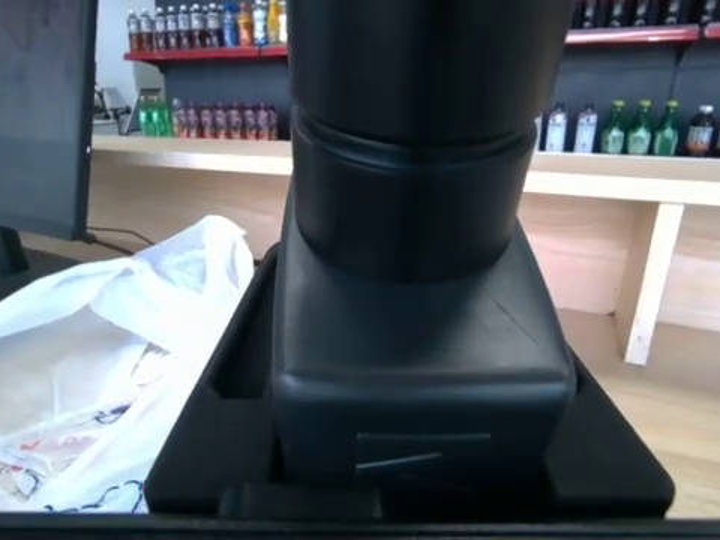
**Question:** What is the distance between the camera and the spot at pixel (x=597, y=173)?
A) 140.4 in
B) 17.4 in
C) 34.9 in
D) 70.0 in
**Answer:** B) 17.4 in

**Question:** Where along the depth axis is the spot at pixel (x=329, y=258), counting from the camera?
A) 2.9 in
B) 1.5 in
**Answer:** A) 2.9 in

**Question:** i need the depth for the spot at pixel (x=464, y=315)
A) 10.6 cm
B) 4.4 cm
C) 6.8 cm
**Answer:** C) 6.8 cm

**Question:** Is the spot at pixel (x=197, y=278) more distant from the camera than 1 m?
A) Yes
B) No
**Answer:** B) No

